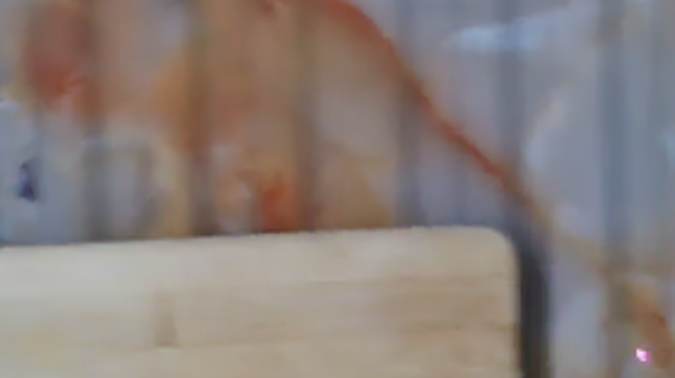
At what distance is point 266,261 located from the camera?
402mm

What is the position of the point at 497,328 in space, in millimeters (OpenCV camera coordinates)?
(60, 52, 402)

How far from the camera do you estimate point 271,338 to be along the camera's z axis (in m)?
0.40

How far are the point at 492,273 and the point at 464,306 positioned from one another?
0.054 ft

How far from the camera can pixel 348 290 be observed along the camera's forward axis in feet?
1.32

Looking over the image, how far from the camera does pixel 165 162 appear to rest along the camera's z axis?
0.42m

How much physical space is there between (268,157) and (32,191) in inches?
3.54

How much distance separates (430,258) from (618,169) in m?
0.08

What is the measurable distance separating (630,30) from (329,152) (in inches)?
4.97

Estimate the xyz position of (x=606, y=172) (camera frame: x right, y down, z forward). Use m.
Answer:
(0.105, -0.007, 0.421)

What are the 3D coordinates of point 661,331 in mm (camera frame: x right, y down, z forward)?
(127, 56, 419)

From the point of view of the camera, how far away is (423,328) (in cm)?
40.2

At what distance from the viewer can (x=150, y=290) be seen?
1.319 feet

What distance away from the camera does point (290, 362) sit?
0.40m

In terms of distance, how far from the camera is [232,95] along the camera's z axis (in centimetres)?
42.1

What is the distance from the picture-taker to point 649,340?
419mm

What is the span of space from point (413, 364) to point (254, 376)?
59mm

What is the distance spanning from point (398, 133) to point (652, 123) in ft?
0.32
